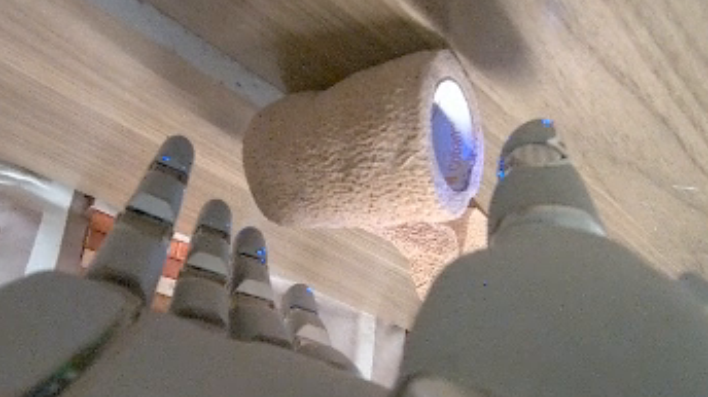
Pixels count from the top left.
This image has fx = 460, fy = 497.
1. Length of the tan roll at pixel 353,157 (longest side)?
About 8.3 centimeters.
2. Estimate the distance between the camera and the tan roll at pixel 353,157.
About 14.3 centimeters.
